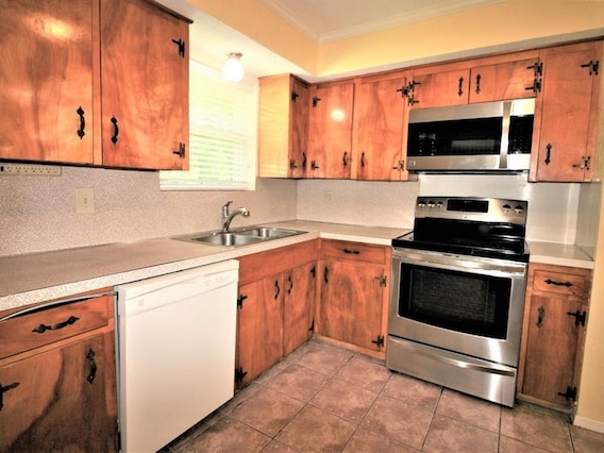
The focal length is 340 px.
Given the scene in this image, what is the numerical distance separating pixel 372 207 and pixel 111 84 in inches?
87.3

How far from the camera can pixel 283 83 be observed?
281cm

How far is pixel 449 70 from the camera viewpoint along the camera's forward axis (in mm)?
2414

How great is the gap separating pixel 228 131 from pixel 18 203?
150 cm

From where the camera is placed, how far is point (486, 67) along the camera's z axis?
229 cm

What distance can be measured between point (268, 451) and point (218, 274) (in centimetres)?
90

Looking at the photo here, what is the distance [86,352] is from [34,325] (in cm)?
22

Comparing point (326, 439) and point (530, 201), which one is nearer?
point (326, 439)

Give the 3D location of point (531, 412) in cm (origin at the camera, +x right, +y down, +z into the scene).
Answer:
(138, 112, 199)

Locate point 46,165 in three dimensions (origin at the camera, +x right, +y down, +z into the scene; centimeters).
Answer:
(-123, -29, 167)

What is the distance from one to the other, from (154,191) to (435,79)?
7.00 ft

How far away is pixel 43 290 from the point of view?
3.85 ft

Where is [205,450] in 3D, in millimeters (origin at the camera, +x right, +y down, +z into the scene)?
(-467, 1091, 1663)

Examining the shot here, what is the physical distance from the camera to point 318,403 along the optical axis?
2039 mm

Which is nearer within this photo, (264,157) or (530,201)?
(530,201)

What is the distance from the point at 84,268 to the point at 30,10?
39.4 inches

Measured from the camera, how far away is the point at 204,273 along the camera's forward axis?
66.2 inches

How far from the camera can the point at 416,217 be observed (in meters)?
2.84

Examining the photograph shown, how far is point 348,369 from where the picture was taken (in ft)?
7.97

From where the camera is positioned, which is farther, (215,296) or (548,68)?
(548,68)

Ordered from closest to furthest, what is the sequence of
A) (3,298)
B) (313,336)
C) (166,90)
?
(3,298) < (166,90) < (313,336)

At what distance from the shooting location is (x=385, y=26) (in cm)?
250

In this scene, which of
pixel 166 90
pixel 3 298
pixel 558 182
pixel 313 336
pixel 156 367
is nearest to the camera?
pixel 3 298
